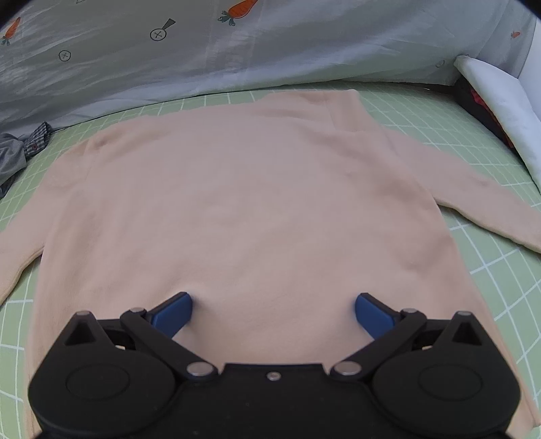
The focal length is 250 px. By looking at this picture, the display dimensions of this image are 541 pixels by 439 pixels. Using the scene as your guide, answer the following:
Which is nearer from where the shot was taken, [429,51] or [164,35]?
[164,35]

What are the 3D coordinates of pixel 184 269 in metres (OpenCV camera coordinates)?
(-0.062, 0.024, 0.163)

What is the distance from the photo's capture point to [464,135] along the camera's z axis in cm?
32.3

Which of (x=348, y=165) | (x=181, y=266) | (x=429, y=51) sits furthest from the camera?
(x=429, y=51)

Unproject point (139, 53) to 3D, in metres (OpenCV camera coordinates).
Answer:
(-0.231, -0.310, 0.300)

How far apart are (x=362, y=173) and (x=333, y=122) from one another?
110 mm

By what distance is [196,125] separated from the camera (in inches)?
11.62

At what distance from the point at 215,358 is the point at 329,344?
0.065m

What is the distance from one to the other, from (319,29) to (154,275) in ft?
1.386

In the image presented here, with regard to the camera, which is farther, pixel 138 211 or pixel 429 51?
pixel 429 51

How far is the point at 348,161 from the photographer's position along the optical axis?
24.3 cm

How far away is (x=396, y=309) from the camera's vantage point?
0.468 ft

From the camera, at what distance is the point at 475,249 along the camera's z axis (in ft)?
0.579

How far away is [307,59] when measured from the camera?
34.9 centimetres

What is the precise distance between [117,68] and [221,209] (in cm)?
38.2

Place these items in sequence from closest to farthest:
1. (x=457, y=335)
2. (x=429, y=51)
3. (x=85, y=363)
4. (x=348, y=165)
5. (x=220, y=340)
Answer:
(x=85, y=363) → (x=457, y=335) → (x=220, y=340) → (x=348, y=165) → (x=429, y=51)

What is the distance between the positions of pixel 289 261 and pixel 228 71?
36.4cm

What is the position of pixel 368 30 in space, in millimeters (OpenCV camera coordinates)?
(159, -349, 301)

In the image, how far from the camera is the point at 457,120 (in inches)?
14.38

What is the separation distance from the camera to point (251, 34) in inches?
12.30

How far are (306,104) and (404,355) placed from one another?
1.151 feet

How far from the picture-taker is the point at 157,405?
0.131 ft

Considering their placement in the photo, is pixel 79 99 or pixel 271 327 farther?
pixel 79 99
